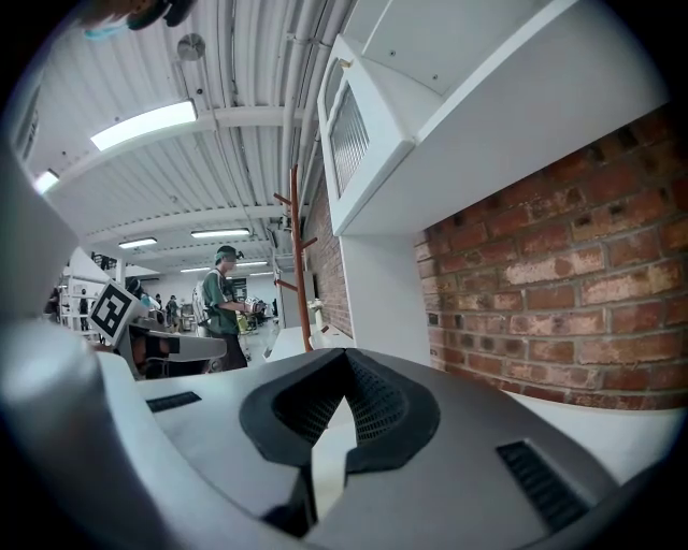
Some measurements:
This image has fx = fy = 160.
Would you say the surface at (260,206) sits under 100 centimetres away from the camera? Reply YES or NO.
NO
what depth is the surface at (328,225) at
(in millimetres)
1652 millimetres or so.
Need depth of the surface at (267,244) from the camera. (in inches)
The depth is 152.8 inches.
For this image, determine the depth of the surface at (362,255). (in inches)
16.7 inches from the camera.
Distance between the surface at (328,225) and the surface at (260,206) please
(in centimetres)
The distance is about 204.2 centimetres.
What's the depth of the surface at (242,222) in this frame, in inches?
Maybe 124.1 inches.
